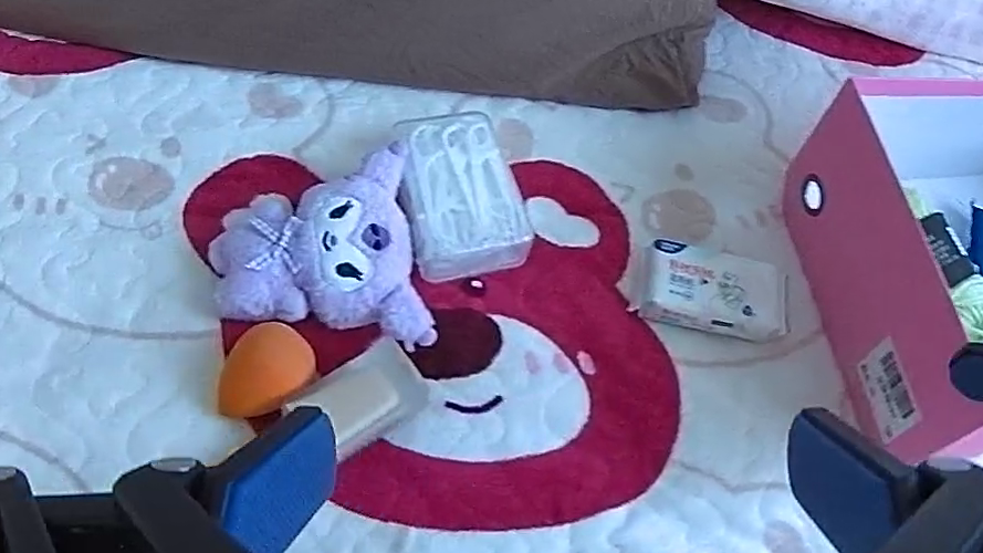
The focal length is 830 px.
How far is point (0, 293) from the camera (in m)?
0.364
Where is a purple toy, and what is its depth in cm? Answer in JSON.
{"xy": [334, 260], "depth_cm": 38.8}
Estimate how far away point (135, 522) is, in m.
0.080
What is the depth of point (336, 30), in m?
0.455
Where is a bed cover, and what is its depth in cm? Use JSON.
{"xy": [33, 196], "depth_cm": 39.8}
